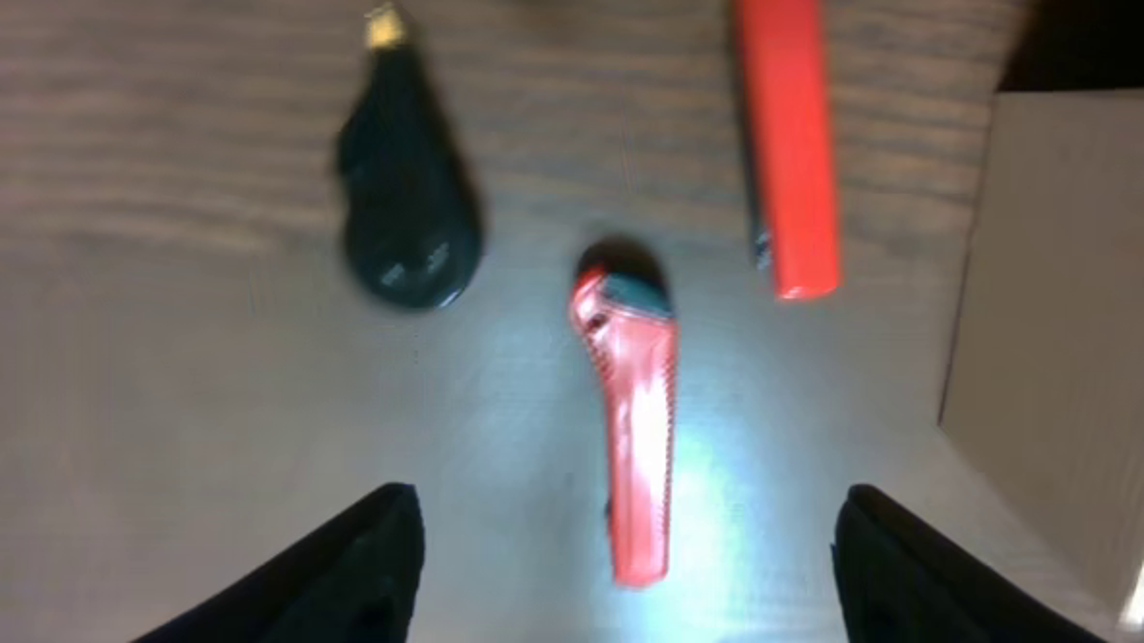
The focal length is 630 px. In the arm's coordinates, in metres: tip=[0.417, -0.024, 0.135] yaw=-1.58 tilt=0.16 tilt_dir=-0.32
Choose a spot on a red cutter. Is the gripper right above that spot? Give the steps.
Red cutter: pixel (622, 314)
Where the gripper would land: (603, 281)
Gap right in the image ≈ 0.006 m
Gap up in the image ≈ -0.011 m
Image right, in the arm's axes = (cos(yaw), sin(yaw)) = (cos(-1.58), sin(-1.58)) = (-0.009, -1.000)
Image up, in the arm's axes = (-sin(yaw), cos(yaw)) = (1.000, -0.009)
Move = gap right × image right + gap up × image up = 0.006 × (-0.009, -1.000) + (-0.011) × (1.000, -0.009) = (-0.011, -0.006) m
New position = tip + move = (0.417, -0.024) + (-0.011, -0.006) = (0.406, -0.030) m
Distance to move = √((-0.011)² + (-0.006)²) = 0.013 m
Lined up (within 0.02 m)? 0.013 < 0.02, so yes
